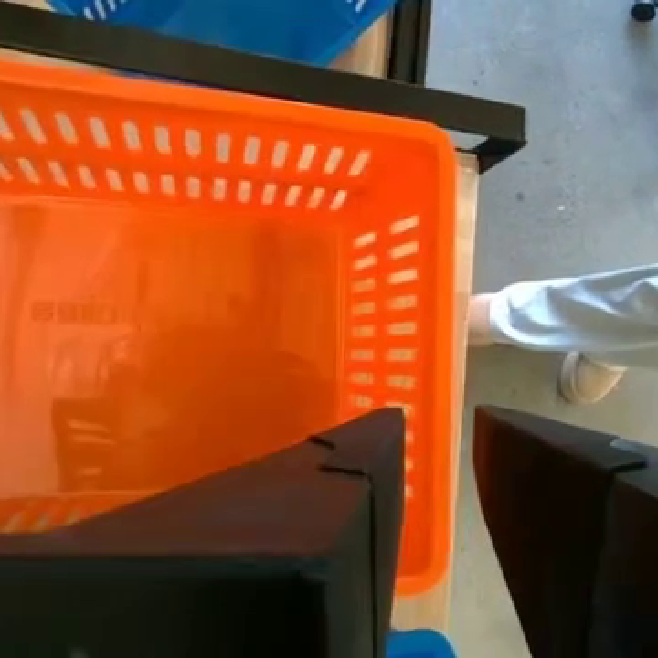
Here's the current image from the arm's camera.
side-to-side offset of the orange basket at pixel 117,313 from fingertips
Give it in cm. Approximately 9.2cm left.
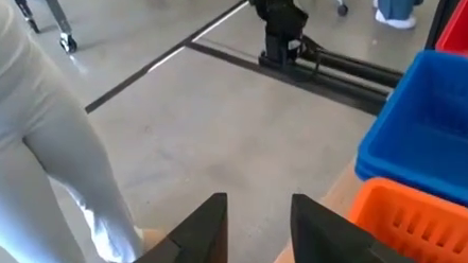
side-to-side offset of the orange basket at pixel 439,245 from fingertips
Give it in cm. Approximately 8.8cm right.
